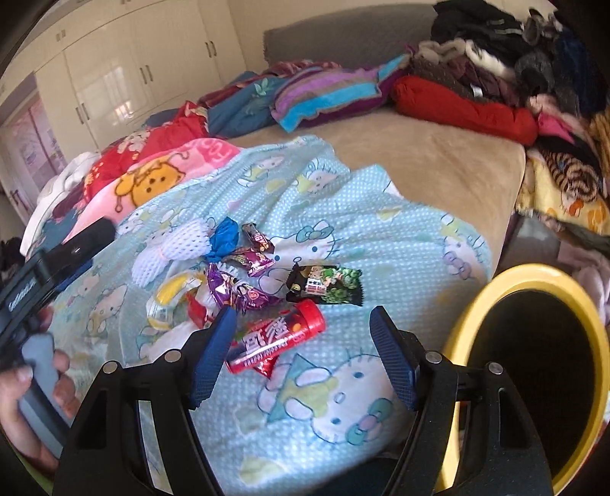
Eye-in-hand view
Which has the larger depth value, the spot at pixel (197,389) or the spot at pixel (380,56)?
Looks like the spot at pixel (380,56).

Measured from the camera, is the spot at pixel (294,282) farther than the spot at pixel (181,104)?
no

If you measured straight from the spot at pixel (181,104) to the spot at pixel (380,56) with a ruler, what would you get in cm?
About 213.0 cm apart.

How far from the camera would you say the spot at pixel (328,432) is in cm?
That's 14.5 cm.

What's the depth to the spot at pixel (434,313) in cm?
Its depth is about 19.5 cm.

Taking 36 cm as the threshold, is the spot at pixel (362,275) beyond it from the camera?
no

